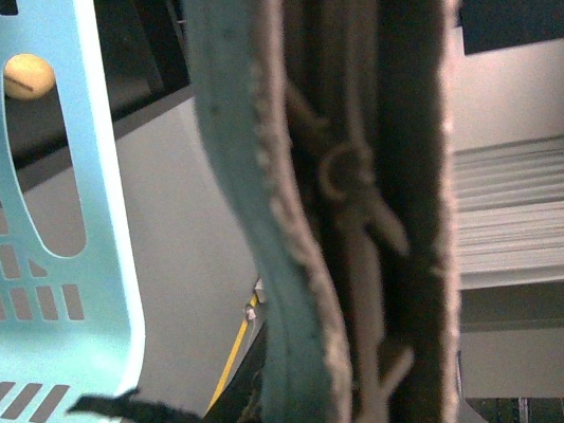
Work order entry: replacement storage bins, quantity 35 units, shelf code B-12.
is pixel (114, 206) further away than 35 cm from cam
Answer:
nope
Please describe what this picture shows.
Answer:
The picture shows a blurred, teal-edged object with a dark interior close to the camera, a light teal slotted plastic basket at the left, a grey surface behind them, and pale horizontal bands at the right.
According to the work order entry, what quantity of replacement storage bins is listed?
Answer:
The listed quantity is 35 units.
Estimate the real-world distance between pixel (77, 8) and the slotted basket wall at (103, 214). (Unit: cm) Answer in a sentence.
Answer:
It's about 9.3 cm.
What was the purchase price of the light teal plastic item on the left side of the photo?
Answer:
The purchase price cannot be determined from the photo.
camera to pixel (88, 11) distance pls
(Unit: cm) Tell me briefly.
Answer:
Estimated at 17.2 cm.
What distance is the slotted basket wall at (103, 214) from the camera at, in cm? Tell me briefly.
Answer:
Roughly 21.1 cm.
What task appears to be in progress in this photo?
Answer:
The exact task is unclear, although the device carrying the camera appears to be working near a container.
